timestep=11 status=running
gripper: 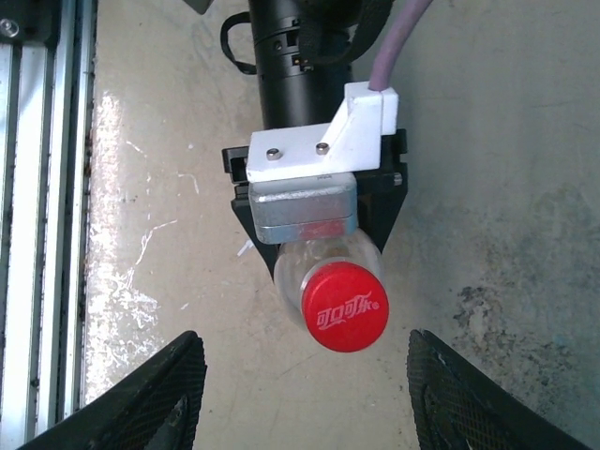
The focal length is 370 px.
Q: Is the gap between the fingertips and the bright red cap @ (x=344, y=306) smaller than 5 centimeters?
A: yes
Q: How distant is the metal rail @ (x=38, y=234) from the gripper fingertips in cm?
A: about 34.5 centimeters
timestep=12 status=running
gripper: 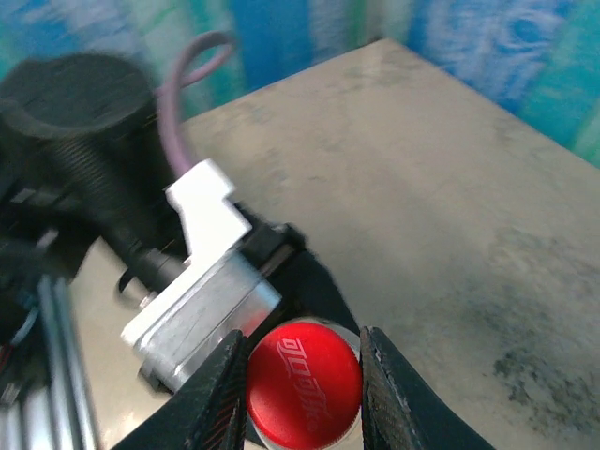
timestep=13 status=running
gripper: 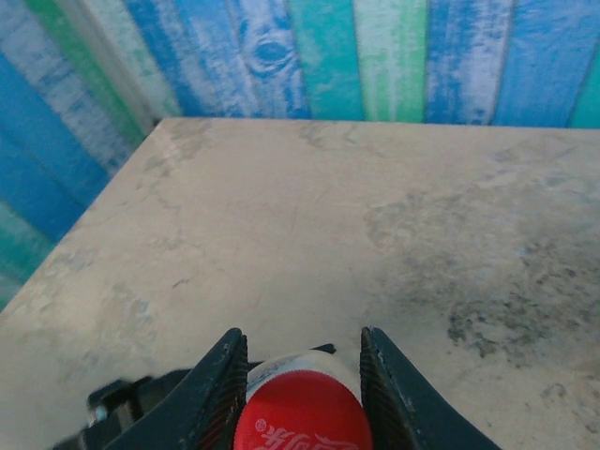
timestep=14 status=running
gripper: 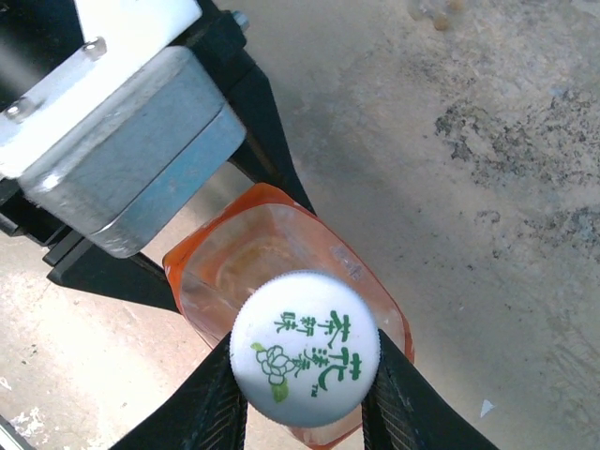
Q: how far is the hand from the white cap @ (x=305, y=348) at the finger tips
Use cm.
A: about 2.3 centimeters
